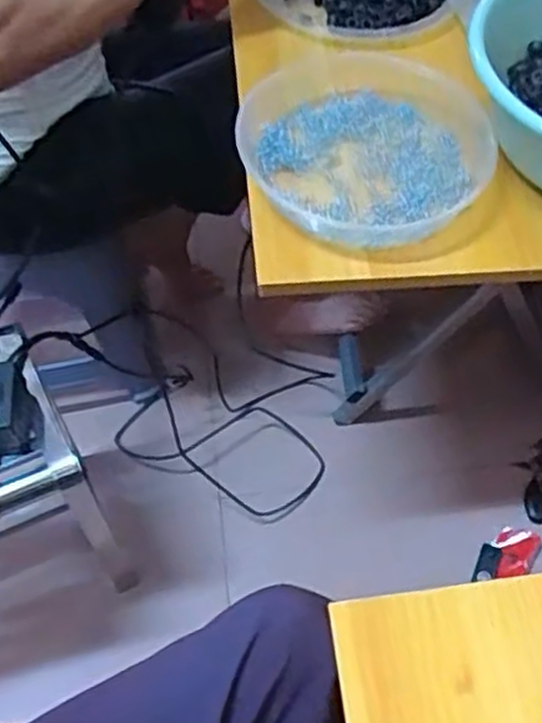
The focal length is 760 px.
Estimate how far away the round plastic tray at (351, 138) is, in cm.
70.9
